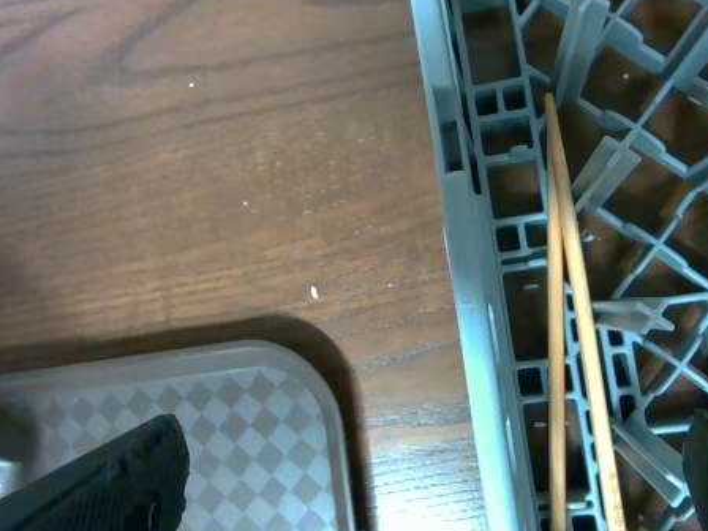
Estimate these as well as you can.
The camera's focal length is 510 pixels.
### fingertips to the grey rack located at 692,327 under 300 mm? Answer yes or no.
yes

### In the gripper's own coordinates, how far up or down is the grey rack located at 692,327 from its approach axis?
down by 48 mm

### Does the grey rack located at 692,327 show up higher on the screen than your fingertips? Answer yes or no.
yes

